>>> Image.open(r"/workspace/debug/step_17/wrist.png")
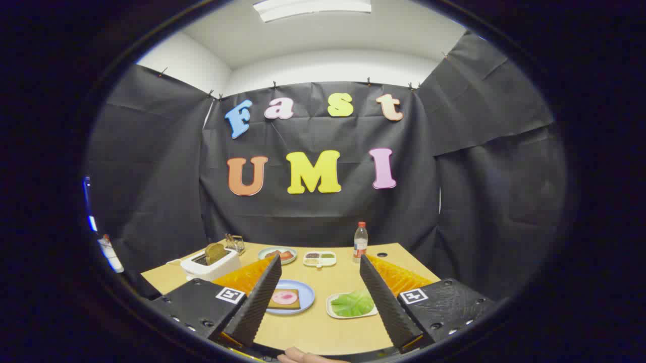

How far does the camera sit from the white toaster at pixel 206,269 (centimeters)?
27.0
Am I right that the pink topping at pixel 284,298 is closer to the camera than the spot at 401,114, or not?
Yes.
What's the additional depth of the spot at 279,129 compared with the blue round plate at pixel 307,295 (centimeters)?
67.3
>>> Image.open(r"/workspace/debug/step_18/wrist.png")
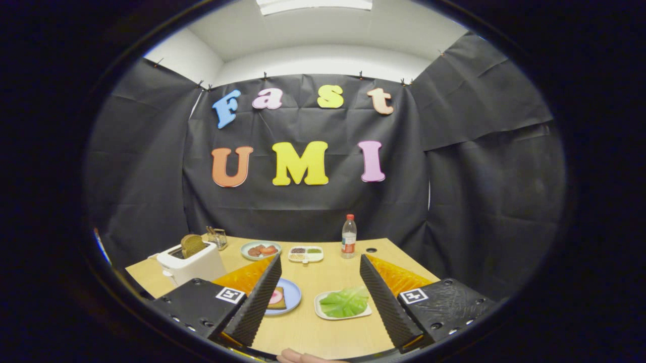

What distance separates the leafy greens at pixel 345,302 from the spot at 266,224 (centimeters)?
80.1
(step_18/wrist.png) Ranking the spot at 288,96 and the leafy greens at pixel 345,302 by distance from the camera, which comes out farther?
spot at 288,96
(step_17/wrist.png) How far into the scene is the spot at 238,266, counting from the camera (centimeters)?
41.8
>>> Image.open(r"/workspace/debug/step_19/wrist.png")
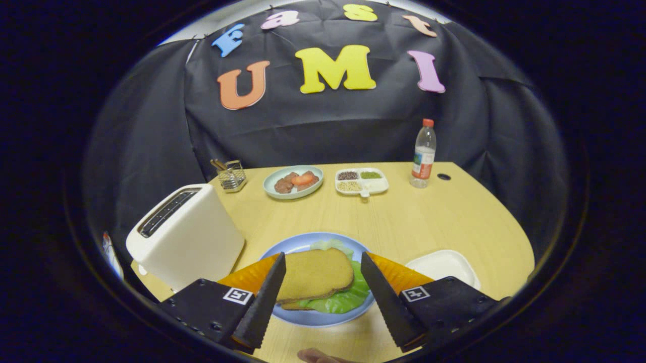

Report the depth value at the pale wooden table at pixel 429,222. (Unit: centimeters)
31.1
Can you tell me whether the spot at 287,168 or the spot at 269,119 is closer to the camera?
spot at 287,168
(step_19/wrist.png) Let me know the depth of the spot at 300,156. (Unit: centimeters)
79.0
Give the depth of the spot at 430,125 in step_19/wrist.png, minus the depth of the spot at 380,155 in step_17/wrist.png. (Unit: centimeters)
-69.5
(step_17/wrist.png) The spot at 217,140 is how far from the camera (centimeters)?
105.6
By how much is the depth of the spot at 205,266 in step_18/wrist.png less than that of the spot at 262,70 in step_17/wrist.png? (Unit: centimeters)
85.5
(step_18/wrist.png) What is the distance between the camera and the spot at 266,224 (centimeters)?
96.4
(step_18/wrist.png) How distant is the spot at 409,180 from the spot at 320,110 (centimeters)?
82.4
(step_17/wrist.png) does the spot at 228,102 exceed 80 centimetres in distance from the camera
Yes.
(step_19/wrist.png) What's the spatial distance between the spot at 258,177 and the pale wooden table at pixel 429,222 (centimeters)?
61.5
